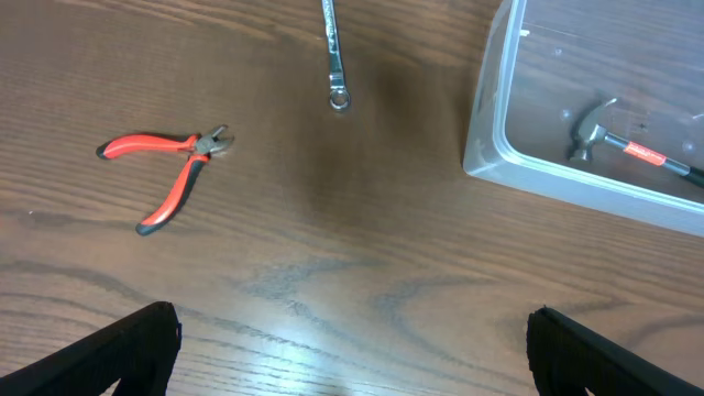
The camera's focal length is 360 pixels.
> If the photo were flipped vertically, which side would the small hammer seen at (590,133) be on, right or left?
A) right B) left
A
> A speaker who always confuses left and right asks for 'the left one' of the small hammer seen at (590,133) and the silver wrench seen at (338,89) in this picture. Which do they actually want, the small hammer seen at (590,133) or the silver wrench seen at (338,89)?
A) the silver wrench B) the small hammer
B
